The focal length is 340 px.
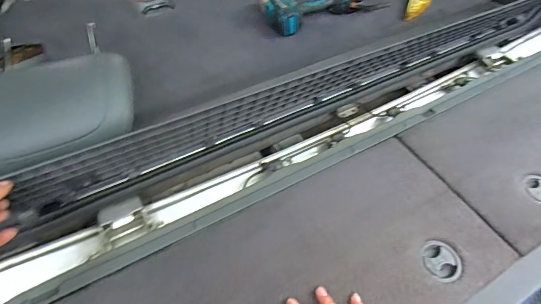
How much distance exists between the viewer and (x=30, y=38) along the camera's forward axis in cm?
74.9

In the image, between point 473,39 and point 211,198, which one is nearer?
point 211,198

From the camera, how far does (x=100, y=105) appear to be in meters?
0.512

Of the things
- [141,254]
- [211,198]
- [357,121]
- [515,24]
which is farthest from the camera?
[515,24]

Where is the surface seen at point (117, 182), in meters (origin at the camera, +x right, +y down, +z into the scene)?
(-0.251, 0.050, 0.570)

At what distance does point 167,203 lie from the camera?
2.029 feet

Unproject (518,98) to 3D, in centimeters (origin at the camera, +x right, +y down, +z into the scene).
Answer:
(50.1, -10.8, 65.5)

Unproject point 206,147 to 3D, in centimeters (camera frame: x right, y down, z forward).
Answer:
(-11.5, -0.9, 61.6)

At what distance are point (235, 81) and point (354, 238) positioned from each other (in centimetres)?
40.1

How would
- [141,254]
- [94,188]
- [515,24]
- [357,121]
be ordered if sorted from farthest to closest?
[515,24] → [357,121] → [94,188] → [141,254]

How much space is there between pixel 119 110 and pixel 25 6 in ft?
1.882

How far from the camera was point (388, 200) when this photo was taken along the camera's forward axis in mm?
513

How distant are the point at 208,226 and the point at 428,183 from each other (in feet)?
1.152

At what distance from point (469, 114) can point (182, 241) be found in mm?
576

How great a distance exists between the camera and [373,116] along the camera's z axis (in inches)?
29.30

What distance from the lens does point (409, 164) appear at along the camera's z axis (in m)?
0.565

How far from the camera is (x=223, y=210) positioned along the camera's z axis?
20.93 inches

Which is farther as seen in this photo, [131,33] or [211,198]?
[131,33]

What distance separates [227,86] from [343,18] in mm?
341

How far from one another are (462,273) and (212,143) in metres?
0.438

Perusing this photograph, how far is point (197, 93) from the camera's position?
0.674 meters

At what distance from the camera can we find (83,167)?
1.541 ft

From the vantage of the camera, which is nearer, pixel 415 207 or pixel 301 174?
pixel 415 207
